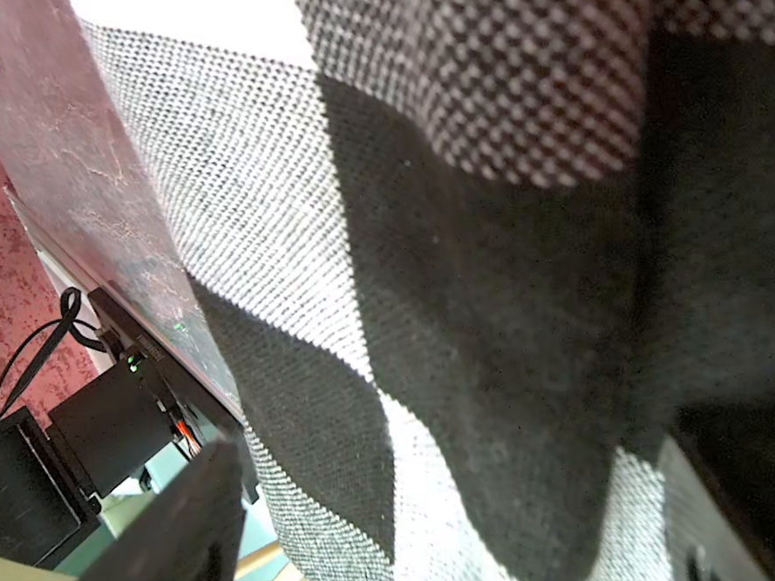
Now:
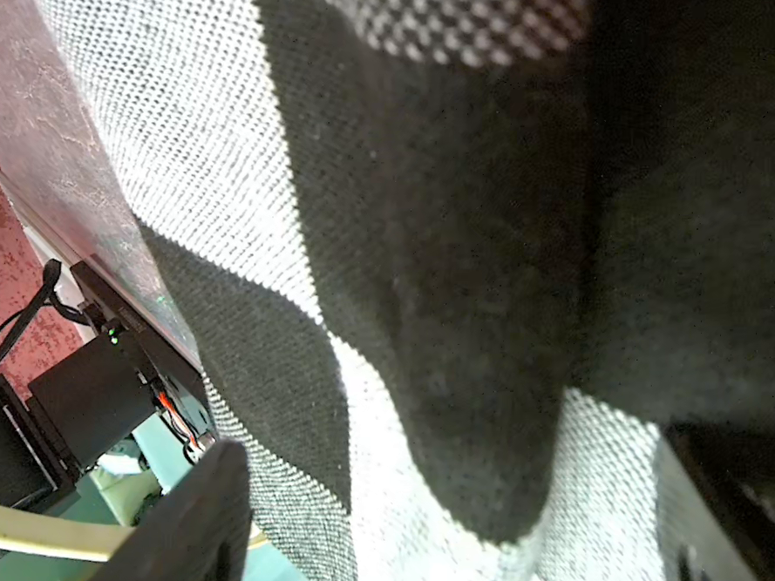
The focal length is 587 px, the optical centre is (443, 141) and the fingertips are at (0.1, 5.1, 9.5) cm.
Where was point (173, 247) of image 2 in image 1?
[225, 305]
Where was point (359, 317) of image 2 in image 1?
[411, 378]
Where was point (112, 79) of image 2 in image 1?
[176, 154]
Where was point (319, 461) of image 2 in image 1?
[362, 510]
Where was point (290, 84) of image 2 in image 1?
[353, 170]
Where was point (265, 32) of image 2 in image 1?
[330, 124]
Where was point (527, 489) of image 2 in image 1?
[582, 547]
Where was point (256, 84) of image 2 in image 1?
[318, 167]
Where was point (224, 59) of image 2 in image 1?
[287, 144]
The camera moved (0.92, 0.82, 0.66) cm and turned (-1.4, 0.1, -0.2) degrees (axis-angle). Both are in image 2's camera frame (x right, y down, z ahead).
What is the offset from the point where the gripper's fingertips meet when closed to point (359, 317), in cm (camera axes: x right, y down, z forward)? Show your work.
Same point in image 1: (411, 378)
Lens distortion: small
With the camera's turn undone = (411, 378) rotated by (1.4, -0.1, 0.2) degrees = (409, 361)
Disparity in x = 409 - 359 = 50 px
Pixels from centre = 409 - 443 = -34 px
Depth = (focal length × move right - pixels from centre × move ahead) / disparity = (587 × 0.92 - (-34) × 0.66) / 50 = (540.04 - (-22.44)) / 50 = 562.48 / 50 = 11.2 cm
Right of the camera ≈ -1.6 cm
Down from the camera ≈ 3.1 cm
From the fingertips = (right, down, depth) - fingertips = (-1.6, 3.1, 11.2) - (0.1, 5.1, 9.5) = (-1.7, -2.0, 1.7) cm
Would closing now pinch that exact spot? no
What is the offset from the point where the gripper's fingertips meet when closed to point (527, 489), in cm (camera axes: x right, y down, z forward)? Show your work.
Same point in image 1: (582, 547)
Lens distortion: small
With the camera's turn undone = (582, 547) rotated by (1.4, -0.1, 0.2) degrees = (577, 526)
Disparity in x = 577 - 527 = 50 px
Pixels from centre = 577 - 443 = 134 px
Depth = (focal length × move right - pixels from centre × move ahead) / disparity = (587 × 0.92 - 134 × 0.66) / 50 = (540.04 - 88.44) / 50 = 451.6 / 50 = 9.0 cm
Right of the camera ≈ 1.3 cm
Down from the camera ≈ 5.0 cm
From the fingertips = (right, down, depth) - fingertips = (1.3, 5.0, 9.0) - (0.1, 5.1, 9.5) = (1.2, -0.1, -0.5) cm
Would closing now pinch that exact spot? yes
